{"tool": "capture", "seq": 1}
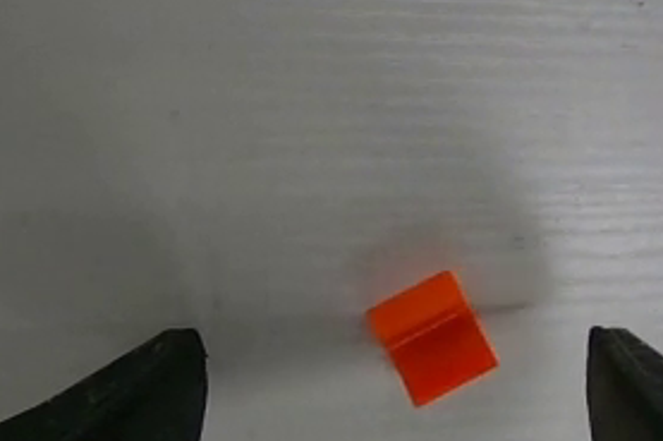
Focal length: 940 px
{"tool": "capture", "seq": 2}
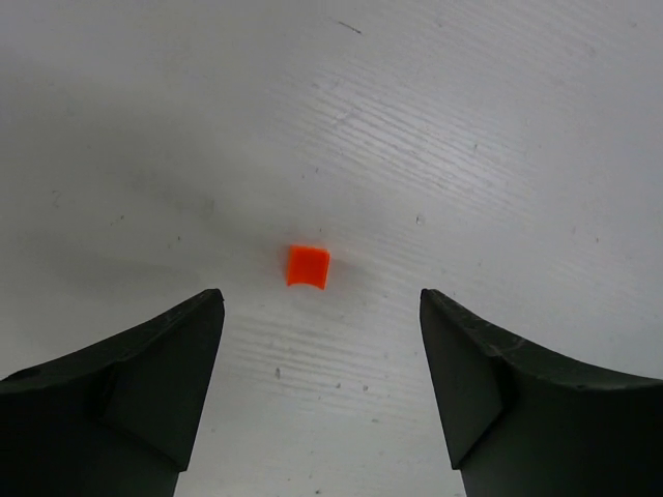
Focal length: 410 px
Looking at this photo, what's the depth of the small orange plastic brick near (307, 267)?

16.9 cm

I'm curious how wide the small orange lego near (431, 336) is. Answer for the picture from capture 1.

1.7 cm

